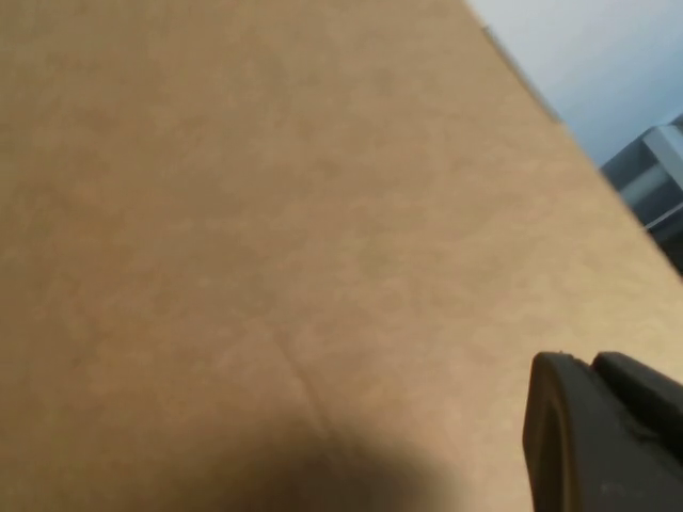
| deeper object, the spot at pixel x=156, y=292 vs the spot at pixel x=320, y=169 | spot at pixel x=320, y=169 |
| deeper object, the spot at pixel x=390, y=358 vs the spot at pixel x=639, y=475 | spot at pixel x=390, y=358 |
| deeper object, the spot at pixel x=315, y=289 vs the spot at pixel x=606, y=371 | spot at pixel x=315, y=289 |
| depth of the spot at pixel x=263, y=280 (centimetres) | 13 |
